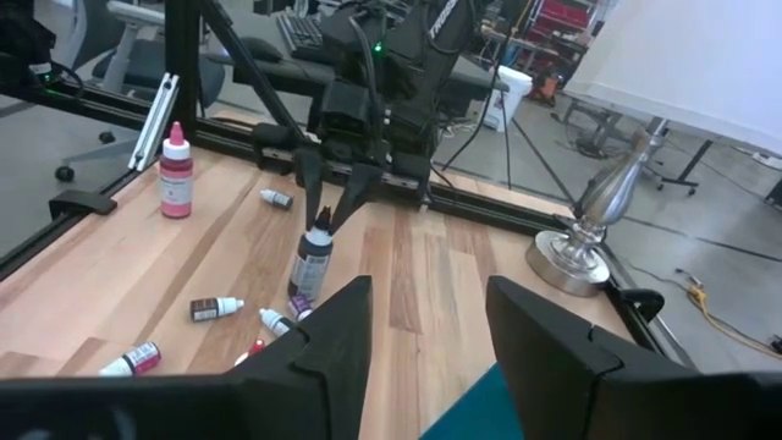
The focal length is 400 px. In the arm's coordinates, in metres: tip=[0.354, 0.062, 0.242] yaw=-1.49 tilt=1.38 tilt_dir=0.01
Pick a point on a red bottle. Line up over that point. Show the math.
Red bottle: pixel (175, 159)
Spot straight below the gripper: below the picture
Offset right in the picture: about -0.209 m
Offset up in the picture: about 0.337 m
Picture right, in the arm's axes = (cos(yaw), sin(yaw)) = (cos(-1.49), sin(-1.49)) = (0.081, -0.997)
Picture up, in the arm's axes = (-sin(yaw), cos(yaw)) = (0.997, 0.081)
Move = offset right * picture right + offset up * picture up = -0.209 * (0.081, -0.997) + 0.337 * (0.997, 0.081) = (0.319, 0.236) m
Target = tip + move = (0.354, 0.062) + (0.319, 0.236) = (0.673, 0.298) m
Distance to move = sqrt(0.319^2 + 0.236^2) = 0.397 m
Already lined up (within 0.02 m)? 0.397 >= 0.02, so no
